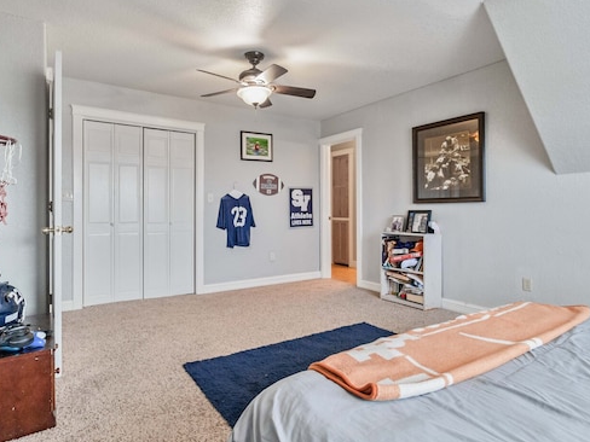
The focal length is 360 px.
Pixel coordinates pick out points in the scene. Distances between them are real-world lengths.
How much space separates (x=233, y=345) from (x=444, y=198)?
104 inches

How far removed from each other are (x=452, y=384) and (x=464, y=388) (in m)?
0.03

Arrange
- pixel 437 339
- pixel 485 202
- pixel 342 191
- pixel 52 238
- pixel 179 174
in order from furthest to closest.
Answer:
pixel 342 191, pixel 179 174, pixel 485 202, pixel 52 238, pixel 437 339

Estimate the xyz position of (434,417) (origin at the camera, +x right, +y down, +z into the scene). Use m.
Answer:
(0.33, 0.46, 0.84)

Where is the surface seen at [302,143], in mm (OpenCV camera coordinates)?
(118, -1174, 5464)

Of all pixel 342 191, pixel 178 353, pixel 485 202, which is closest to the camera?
pixel 178 353

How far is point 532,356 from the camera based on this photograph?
1.20 meters

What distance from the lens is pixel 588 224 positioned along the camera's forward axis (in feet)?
9.42

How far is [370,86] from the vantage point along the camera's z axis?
407cm

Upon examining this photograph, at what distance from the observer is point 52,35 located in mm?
2859

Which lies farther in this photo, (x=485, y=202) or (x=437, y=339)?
(x=485, y=202)

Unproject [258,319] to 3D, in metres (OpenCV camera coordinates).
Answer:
(-0.36, 0.95, 3.49)

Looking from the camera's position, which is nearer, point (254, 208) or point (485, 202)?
point (485, 202)

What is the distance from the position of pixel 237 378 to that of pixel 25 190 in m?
1.89

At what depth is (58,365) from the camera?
90.4 inches

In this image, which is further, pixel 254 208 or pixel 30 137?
pixel 254 208

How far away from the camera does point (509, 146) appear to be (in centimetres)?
333

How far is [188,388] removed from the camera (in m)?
2.13

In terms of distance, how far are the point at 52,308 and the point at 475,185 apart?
3.67 m

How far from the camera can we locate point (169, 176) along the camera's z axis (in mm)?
4420

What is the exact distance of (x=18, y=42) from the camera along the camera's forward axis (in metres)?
2.49

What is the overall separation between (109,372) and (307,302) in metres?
2.26

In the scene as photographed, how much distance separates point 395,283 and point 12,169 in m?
3.71
